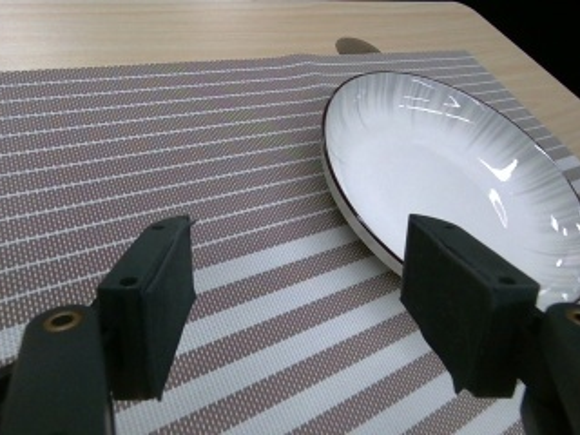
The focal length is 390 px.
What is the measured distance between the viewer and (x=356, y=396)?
17.8 centimetres

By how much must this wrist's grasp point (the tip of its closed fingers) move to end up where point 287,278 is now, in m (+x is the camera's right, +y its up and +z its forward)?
(-0.005, -0.023, 0.087)

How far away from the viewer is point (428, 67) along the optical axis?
381mm

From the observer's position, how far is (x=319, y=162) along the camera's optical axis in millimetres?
258

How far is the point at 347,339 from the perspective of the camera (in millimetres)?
192

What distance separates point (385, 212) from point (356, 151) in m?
0.047

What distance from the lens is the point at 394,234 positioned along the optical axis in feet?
0.783

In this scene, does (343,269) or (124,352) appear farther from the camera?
(343,269)

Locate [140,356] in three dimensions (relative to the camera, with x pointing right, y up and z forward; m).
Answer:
(-0.027, -0.025, 0.070)

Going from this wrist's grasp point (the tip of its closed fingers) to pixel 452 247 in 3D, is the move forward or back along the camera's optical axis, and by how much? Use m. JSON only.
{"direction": "back", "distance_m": 0.029}

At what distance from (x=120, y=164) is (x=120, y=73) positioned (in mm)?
76

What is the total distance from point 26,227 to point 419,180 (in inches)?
9.16

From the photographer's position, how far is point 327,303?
0.200 m

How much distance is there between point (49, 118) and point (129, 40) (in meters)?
0.093

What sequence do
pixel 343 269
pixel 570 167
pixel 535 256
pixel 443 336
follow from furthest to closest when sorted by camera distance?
pixel 570 167 > pixel 535 256 > pixel 343 269 > pixel 443 336

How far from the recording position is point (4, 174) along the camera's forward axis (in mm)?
182

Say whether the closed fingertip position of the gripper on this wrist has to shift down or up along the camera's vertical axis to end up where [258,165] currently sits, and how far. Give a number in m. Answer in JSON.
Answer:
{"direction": "up", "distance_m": 0.039}

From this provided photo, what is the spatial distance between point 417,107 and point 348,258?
0.143 metres

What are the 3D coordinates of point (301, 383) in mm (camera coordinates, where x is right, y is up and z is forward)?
(5, -73, 173)

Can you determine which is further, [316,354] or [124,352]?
[316,354]

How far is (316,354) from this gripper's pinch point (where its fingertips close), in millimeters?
89

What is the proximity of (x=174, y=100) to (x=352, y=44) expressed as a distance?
0.192 meters

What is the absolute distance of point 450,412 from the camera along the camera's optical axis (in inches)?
7.38

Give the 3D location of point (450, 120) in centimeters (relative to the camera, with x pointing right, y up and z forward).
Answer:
(12.0, 7.3, 30.2)

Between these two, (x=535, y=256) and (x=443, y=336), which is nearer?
(x=443, y=336)

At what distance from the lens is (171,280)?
0.270 feet

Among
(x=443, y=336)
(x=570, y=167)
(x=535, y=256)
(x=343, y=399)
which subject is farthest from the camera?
(x=570, y=167)
